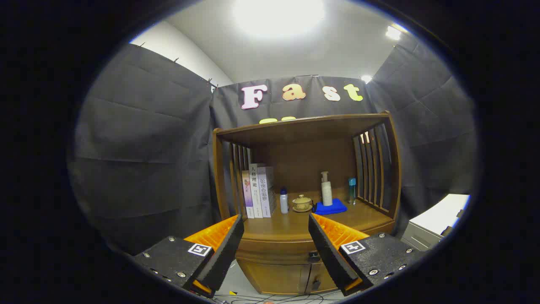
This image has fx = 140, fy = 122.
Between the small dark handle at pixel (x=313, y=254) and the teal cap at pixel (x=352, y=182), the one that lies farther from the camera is the teal cap.
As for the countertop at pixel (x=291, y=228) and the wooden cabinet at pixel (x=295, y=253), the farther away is the countertop.
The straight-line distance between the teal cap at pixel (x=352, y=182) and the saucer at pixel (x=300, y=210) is 27.4 centimetres.
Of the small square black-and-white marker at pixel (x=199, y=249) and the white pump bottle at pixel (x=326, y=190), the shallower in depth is the small square black-and-white marker.
